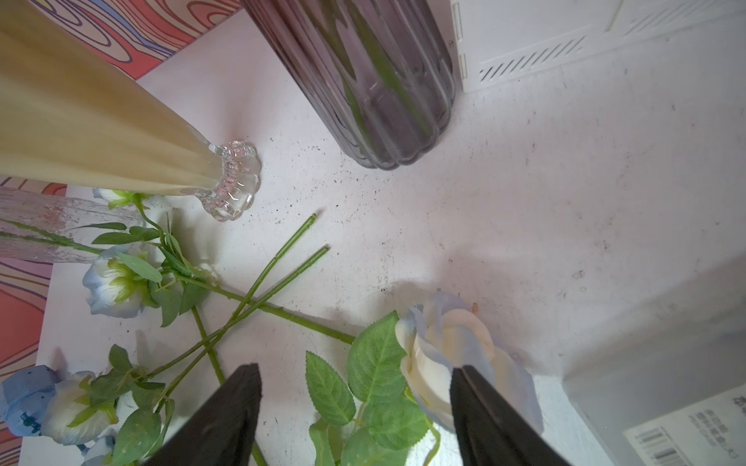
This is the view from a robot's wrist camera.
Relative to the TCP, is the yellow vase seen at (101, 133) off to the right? Nope
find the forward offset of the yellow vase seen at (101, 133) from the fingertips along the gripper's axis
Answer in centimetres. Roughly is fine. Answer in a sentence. The remaining forward travel before the fingers are even with the yellow vase seen at (101, 133) is 13 centimetres.
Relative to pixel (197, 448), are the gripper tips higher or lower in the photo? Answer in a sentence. In the photo, the gripper tips appear higher than pixel (197, 448).
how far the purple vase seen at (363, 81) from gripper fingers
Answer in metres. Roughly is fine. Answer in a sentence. The purple vase seen at (363, 81) sits 0.14 metres from the gripper's fingertips.
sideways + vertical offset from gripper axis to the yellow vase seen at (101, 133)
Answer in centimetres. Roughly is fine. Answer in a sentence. To line the gripper up with the yellow vase seen at (101, 133) in its own frame, it should move 18 centimetres to the left and 6 centimetres up.
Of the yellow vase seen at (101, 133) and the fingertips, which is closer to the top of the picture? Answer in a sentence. The yellow vase seen at (101, 133) is nearer the top of the picture than the fingertips.
